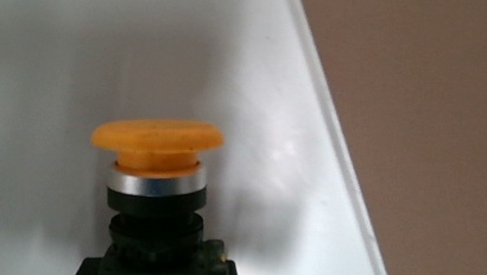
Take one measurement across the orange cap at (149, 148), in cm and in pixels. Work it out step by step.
True size ≈ 3.2 cm
Edge pixels: (102, 148), (212, 148)
Size in pixels = 212 - 102 = 110 px
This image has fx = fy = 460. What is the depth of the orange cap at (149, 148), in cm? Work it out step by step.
Depth = focal length · true size / size in pixels = 460 · 3.2 / 110 = 13.4 cm
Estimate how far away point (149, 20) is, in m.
0.166
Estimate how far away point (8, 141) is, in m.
0.167
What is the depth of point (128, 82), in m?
0.166
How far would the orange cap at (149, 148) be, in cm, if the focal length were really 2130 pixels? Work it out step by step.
Depth = focal length · true size / size in pixels = 2130 · 3.2 / 110 = 62.0 cm
